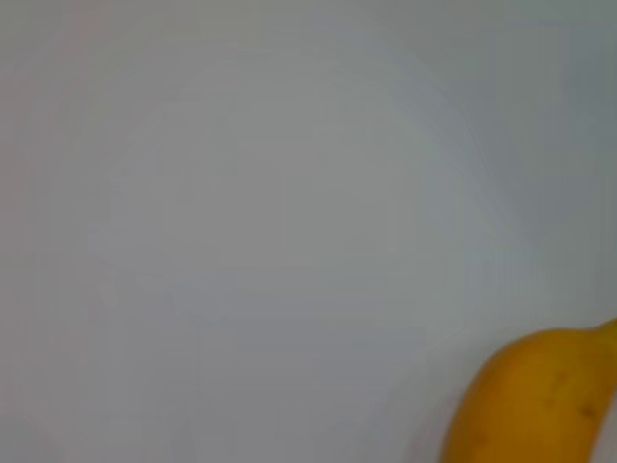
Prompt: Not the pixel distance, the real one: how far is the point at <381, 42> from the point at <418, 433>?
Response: 22.5 cm.

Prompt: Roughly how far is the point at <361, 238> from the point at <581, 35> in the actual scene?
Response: 17.9 cm.

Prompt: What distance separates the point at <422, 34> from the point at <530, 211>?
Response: 13.7 cm.

